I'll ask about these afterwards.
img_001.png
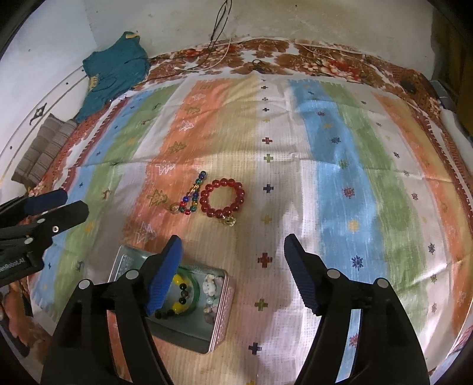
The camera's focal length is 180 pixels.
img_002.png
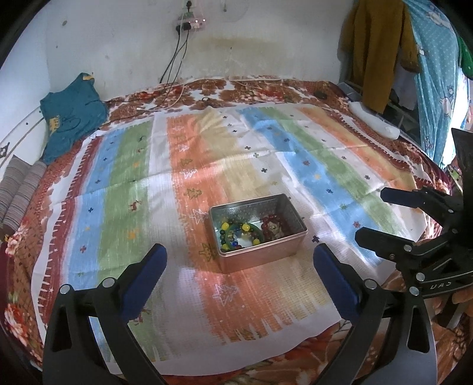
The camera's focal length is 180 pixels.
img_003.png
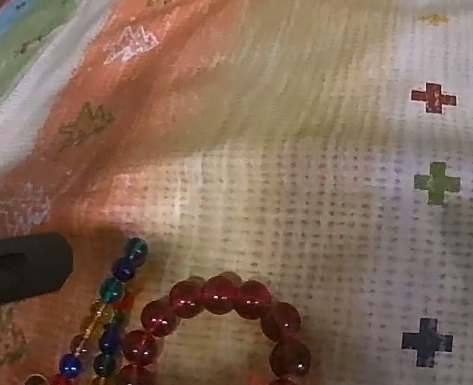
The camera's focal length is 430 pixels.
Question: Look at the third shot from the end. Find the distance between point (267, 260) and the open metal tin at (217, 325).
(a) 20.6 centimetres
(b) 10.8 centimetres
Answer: b

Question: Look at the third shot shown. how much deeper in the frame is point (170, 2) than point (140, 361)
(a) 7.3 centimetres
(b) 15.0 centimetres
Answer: b

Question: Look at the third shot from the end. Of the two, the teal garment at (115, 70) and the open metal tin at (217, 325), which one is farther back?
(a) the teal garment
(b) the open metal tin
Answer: a

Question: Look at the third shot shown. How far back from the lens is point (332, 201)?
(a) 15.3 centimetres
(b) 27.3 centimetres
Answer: a

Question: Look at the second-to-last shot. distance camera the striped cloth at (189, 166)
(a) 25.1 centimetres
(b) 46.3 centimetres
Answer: b

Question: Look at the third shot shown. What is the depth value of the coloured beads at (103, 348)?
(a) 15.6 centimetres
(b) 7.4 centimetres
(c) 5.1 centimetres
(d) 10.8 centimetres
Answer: a

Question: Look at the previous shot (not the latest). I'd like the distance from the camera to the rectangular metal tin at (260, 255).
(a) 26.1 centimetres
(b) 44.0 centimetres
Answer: a

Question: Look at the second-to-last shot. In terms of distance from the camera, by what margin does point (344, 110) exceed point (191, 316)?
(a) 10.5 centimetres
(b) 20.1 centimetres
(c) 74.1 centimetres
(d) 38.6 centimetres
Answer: c

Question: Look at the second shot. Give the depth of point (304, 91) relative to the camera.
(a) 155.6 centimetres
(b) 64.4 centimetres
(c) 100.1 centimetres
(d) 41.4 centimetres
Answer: c

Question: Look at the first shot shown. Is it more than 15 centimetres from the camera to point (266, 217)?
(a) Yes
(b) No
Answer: a

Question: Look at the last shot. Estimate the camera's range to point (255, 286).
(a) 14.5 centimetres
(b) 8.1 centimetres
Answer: a

